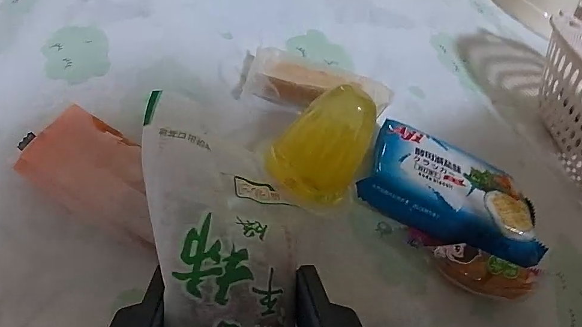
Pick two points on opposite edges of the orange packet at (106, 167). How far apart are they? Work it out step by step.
Real span ~ 4.0 cm
Endpoints: (76, 214), (126, 137)
Span in pixels = sqrt((126 - 76)**2 + (214 - 137)**2) = 92 px
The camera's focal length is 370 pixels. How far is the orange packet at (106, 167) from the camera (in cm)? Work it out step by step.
Distance = focal length * real span / span in pixels = 370 * 4.0 / 92 = 16.1 cm
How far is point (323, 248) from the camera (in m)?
0.143
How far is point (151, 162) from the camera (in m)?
0.117
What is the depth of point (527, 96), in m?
0.224
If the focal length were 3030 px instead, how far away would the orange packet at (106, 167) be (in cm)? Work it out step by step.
Distance = focal length * real span / span in pixels = 3030 * 4.0 / 92 = 131.7 cm
